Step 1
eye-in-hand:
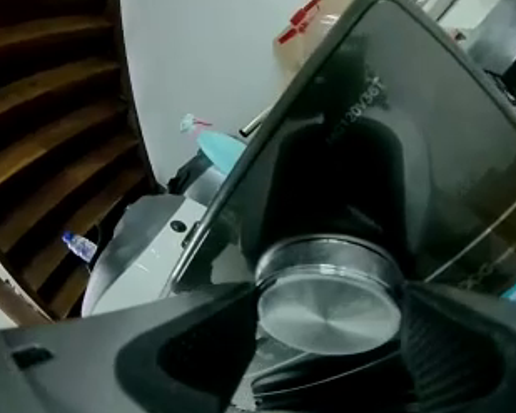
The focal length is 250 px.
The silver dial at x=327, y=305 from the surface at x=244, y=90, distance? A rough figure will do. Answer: about 163 cm
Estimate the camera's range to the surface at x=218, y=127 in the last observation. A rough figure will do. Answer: about 172 cm
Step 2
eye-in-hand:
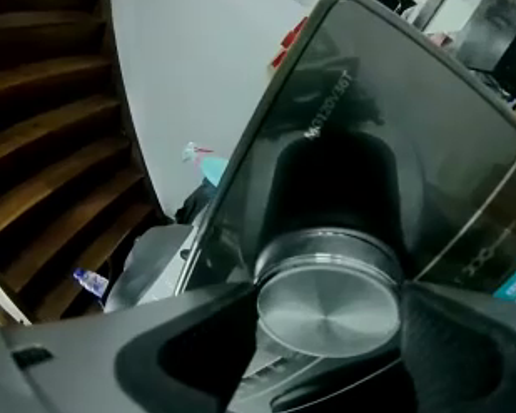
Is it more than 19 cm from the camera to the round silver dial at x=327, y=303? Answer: no
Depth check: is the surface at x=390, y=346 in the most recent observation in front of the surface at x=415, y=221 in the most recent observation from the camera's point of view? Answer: no
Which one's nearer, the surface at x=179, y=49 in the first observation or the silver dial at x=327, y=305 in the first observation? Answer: the silver dial at x=327, y=305 in the first observation
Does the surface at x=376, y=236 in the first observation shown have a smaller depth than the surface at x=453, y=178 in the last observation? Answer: no
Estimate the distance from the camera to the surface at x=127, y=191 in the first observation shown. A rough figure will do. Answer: about 187 cm
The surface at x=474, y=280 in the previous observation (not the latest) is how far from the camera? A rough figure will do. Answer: about 9 cm
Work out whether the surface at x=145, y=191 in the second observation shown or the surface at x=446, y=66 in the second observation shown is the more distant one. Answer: the surface at x=145, y=191 in the second observation shown
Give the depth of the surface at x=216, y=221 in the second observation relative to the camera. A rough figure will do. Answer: about 11 cm
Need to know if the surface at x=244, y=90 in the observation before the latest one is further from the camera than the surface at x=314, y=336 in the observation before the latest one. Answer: yes
